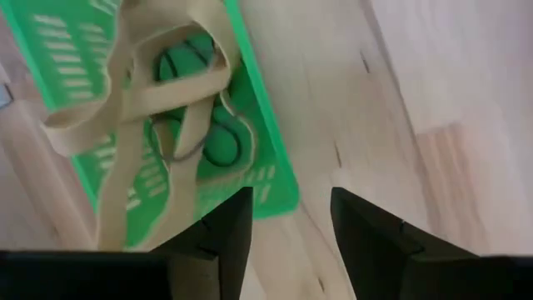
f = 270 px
To line up with the green tray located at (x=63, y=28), the gripper must shift left.
For the fingertips to be even with the green tray, the arm must advance 7.0 centimetres.
Seen from the hand camera, aiming at the green tray calls for a shift up.
